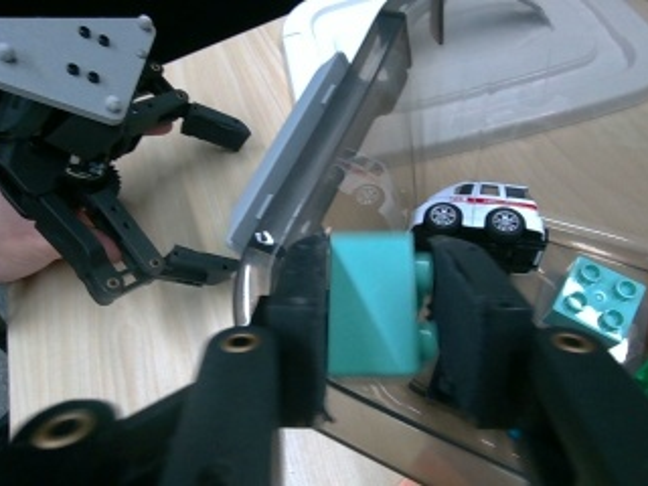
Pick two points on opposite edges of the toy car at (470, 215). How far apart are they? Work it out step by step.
Physical span: about 5.7 cm
Edge pixels: (424, 203), (547, 237)
Span in pixels = sqrt((547 - 424)^2 + (237 - 203)^2) = 128 px
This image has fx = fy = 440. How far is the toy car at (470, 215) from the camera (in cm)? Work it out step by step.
Depth = focal length * physical span / span in pixels = 440 * 5.7 / 128 = 19.6 cm
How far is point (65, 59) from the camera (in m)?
0.172
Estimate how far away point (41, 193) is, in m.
0.196
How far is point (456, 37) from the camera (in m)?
0.309
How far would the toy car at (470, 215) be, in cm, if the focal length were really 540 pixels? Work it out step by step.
Depth = focal length * physical span / span in pixels = 540 * 5.7 / 128 = 24.0 cm
